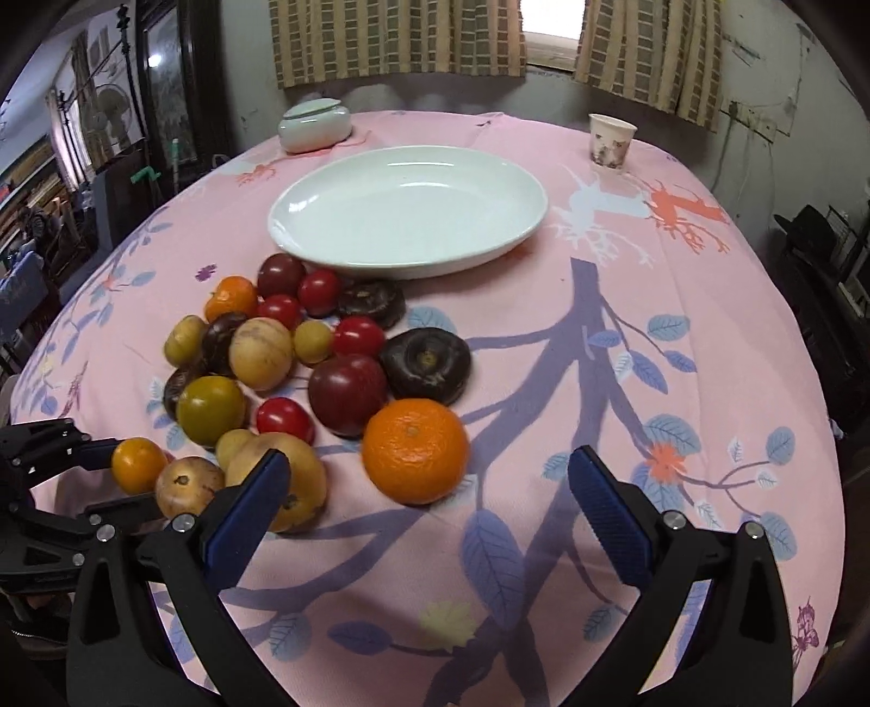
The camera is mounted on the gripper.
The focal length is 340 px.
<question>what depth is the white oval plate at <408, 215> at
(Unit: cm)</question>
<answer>29.5</answer>
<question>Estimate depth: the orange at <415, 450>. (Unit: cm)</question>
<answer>12.7</answer>
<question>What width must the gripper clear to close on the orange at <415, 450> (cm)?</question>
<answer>4.5</answer>
